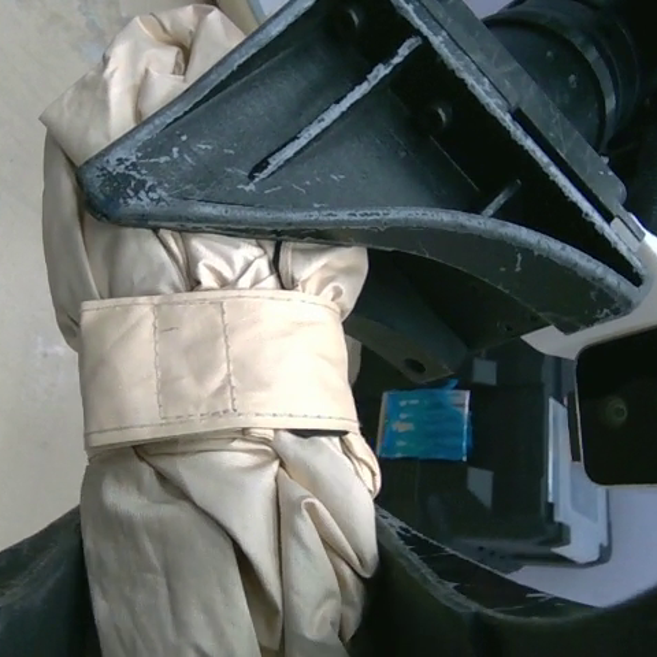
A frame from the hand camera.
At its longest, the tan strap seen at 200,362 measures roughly 0.052 metres.
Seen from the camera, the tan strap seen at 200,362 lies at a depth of 0.109 metres.
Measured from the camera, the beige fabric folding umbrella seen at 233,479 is 0.101 metres away.
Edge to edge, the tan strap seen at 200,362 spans 0.026 metres.
